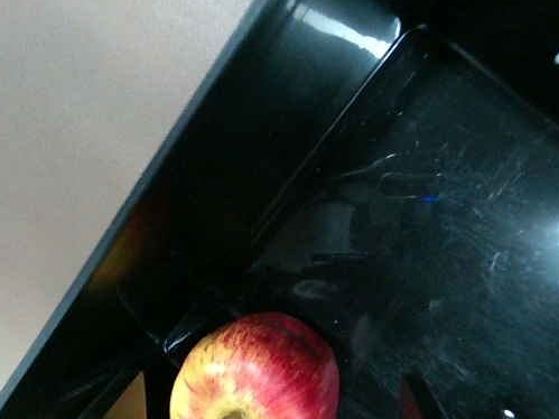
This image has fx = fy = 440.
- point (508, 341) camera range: 18.5 centimeters.
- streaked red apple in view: Yes.
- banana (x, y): Not found.
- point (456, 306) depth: 19.3 centimeters.
